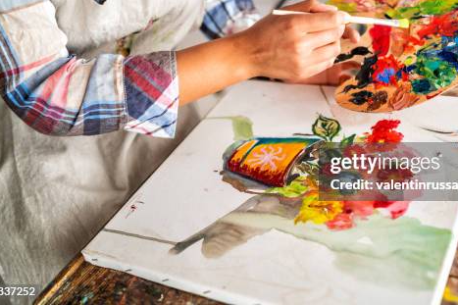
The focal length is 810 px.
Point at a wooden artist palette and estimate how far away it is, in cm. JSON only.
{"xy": [431, 36], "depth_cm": 106.0}
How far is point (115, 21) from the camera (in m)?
1.098
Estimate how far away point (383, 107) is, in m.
1.037
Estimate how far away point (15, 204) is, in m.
1.080
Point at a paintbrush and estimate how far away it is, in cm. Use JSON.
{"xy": [359, 20], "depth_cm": 103.6}
